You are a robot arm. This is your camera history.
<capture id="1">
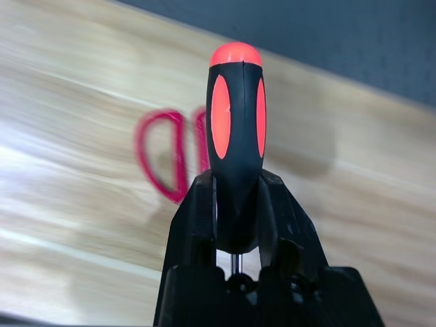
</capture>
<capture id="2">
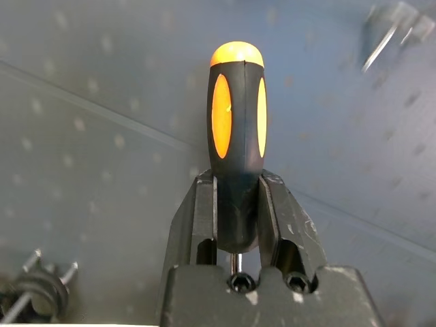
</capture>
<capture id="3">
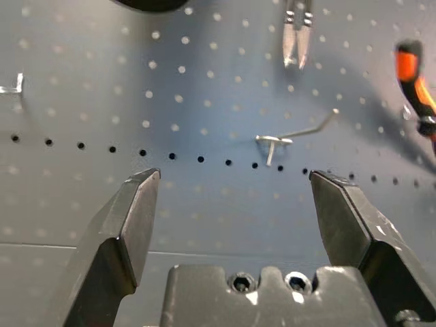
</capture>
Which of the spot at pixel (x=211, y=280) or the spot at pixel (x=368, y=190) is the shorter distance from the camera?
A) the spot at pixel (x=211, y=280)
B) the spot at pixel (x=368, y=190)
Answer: A
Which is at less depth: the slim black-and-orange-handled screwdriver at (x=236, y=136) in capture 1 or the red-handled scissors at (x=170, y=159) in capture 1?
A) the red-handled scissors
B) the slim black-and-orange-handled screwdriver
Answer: B
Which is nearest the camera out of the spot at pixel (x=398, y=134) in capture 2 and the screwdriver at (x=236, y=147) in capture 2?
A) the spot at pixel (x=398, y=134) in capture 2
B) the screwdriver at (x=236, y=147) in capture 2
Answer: B
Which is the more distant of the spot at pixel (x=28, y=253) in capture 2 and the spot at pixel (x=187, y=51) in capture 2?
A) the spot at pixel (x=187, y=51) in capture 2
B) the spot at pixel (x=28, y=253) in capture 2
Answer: B
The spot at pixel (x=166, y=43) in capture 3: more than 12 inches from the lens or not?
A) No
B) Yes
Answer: A
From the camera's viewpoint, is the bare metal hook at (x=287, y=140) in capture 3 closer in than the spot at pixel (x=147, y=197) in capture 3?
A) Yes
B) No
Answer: B
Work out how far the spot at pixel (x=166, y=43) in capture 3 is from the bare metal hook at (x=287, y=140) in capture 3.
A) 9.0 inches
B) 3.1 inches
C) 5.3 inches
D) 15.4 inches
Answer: C
